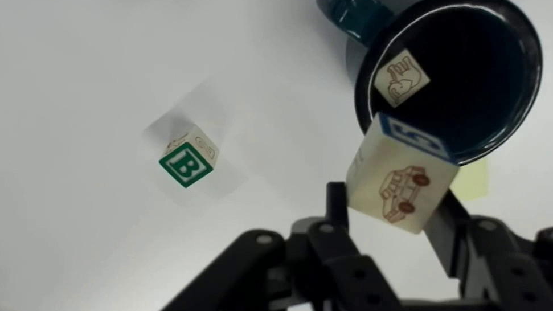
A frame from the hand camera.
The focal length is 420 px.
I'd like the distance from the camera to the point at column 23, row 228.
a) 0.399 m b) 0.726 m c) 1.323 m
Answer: a) 0.399 m
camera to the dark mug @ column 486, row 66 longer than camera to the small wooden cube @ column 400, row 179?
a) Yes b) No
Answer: a) Yes
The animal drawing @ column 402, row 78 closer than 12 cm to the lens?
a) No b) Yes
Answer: a) No
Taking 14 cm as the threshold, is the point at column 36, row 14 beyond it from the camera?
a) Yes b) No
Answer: a) Yes
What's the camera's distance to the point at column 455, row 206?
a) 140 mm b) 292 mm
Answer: a) 140 mm
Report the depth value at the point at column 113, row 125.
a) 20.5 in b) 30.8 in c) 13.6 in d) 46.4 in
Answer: c) 13.6 in
